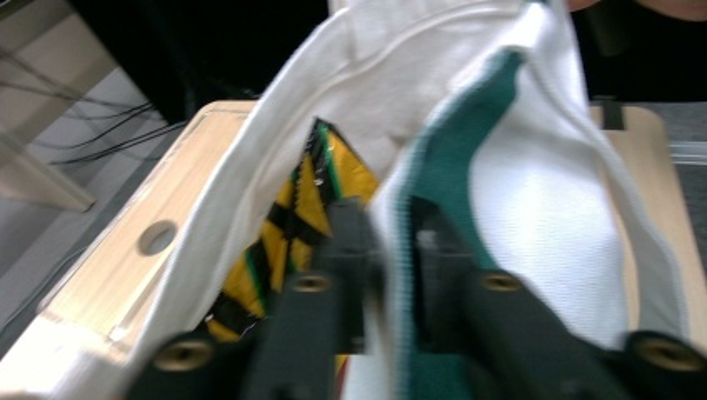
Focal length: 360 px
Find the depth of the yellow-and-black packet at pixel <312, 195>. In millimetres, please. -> 142 millimetres.
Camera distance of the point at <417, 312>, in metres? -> 0.084 metres.
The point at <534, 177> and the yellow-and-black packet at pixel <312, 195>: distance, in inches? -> 3.3 inches.
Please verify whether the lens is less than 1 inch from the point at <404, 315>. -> Nope.
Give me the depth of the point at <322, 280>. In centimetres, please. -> 7.3 centimetres.
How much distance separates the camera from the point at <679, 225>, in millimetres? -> 301 millimetres.
